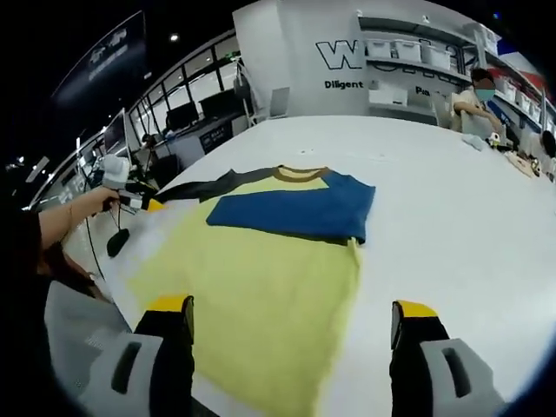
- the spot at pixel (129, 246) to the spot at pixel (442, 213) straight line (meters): 0.678
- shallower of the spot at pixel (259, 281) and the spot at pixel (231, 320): spot at pixel (231, 320)
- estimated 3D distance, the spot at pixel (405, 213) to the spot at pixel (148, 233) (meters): 0.538
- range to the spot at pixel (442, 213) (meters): 0.255
